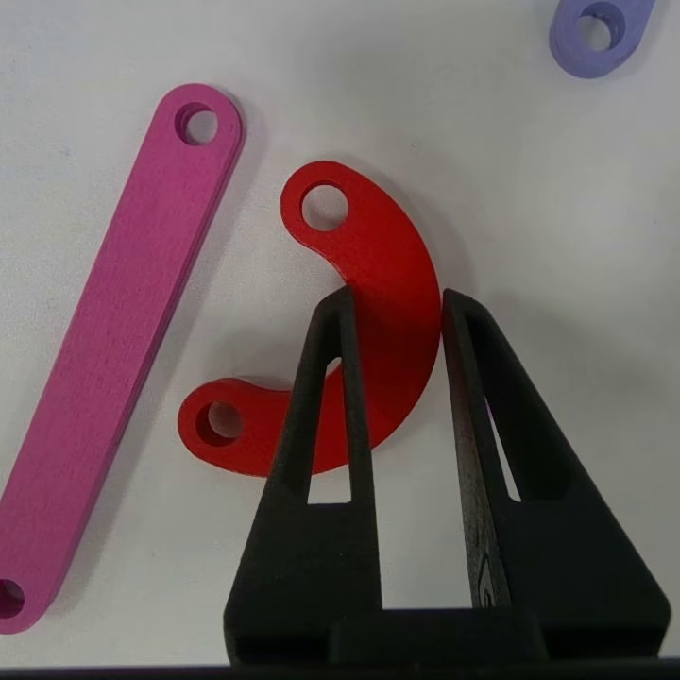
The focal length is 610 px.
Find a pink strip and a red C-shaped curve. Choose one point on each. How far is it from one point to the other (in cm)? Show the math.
Pink strip: at (180, 168), depth: about 12.7 cm
Red C-shaped curve: at (374, 248), depth: about 12.3 cm
Difference across the image: about 4.4 cm
Depth difference = 12.7 - 12.3 = 0.4 cm
Straight-line distance = sqrt(difference across the image^2 + depth difference^2) = sqrt(4.4^2 + 0.4^2) = 4.4 cm
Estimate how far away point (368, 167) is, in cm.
13.4
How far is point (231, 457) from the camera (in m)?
0.133
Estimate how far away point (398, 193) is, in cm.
13.5
